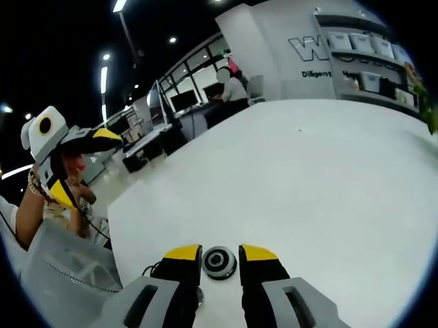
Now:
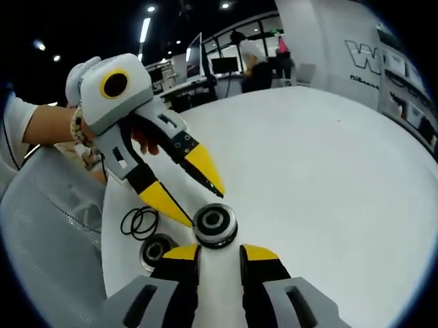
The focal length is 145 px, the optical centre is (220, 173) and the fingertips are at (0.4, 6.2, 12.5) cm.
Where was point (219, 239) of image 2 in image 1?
[222, 273]
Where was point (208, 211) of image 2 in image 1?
[211, 254]
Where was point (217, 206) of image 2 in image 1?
[217, 249]
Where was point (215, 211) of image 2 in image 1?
[216, 253]
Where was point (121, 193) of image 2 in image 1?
[126, 252]
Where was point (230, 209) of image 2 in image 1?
[227, 249]
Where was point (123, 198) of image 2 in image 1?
[130, 257]
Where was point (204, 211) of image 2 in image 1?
[208, 254]
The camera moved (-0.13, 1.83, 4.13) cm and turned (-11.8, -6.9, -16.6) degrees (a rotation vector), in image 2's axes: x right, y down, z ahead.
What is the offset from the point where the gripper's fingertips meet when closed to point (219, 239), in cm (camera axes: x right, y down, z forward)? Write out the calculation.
Same point in image 1: (222, 273)
Lens distortion: too large to triangulate
Depth: about 11.4 cm
Right of the camera: about -0.1 cm
Down from the camera: about 5.5 cm
Offset = (right, down, depth) - fingertips = (-0.1, 5.5, 11.4) - (0.4, 6.2, 12.5) = (-0.5, -0.7, -1.1) cm
Would closing now pinch that exact spot? yes
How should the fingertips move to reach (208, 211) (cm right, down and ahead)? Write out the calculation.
Same point in image 1: (211, 254)
Lens distortion: too large to triangulate
Depth: about 13.6 cm
Right of the camera = (x - centre x) * depth / focal length = (208 - 220) * 13.6 / 145 = -1.1 cm
Down from the camera = (y - centre y) * depth / focal length = (211 - 173) * 13.6 / 145 = 3.6 cm
Offset = (right, down, depth) - fingertips = (-1.1, 3.6, 13.6) - (0.4, 6.2, 12.5) = (-1.5, -2.6, 1.1) cm
Would closing now pinch that exact spot? no
